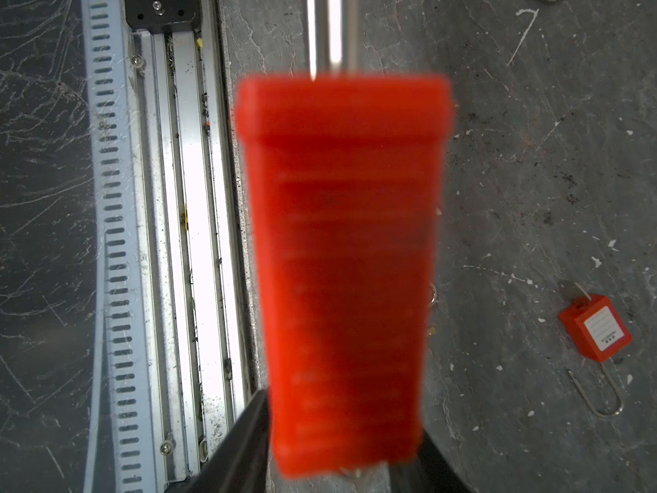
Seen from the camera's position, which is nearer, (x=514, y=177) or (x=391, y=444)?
(x=391, y=444)

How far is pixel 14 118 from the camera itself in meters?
0.273

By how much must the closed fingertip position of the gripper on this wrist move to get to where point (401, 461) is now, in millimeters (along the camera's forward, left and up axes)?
(-30, -18, 4)

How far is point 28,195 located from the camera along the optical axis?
0.883ft

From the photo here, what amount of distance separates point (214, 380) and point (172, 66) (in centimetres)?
30.1

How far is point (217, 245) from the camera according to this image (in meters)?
0.278

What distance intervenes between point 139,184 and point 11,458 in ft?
0.865

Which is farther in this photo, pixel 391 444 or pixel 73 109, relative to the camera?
pixel 73 109

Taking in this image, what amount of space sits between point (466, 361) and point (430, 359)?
36 millimetres

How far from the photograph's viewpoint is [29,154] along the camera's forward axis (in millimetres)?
271

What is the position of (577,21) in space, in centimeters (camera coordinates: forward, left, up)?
(29.5, -26.4, 22.3)

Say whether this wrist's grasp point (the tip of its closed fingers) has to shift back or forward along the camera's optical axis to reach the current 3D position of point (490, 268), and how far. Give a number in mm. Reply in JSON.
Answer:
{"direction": "forward", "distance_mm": 184}

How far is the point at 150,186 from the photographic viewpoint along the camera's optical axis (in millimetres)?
273

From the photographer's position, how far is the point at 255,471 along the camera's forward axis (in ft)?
0.253

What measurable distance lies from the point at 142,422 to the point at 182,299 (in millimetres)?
112

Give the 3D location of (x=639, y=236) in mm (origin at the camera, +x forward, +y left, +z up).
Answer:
(284, -318, 10)

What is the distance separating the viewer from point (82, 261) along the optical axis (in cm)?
26.7

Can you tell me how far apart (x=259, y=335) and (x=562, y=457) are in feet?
1.037

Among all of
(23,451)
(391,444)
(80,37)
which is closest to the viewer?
(391,444)

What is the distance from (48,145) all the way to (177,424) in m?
0.283

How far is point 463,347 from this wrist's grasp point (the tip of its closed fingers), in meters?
0.228

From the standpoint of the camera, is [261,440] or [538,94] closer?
[261,440]

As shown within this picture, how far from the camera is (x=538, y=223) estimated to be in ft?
0.926

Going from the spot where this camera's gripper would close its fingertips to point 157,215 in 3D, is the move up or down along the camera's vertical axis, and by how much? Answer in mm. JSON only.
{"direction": "up", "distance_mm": 79}

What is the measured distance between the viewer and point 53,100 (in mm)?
275

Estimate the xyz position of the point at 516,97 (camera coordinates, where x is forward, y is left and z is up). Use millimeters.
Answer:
(289, -196, 145)

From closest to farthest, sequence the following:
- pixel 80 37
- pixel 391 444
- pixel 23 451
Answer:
1. pixel 391 444
2. pixel 23 451
3. pixel 80 37
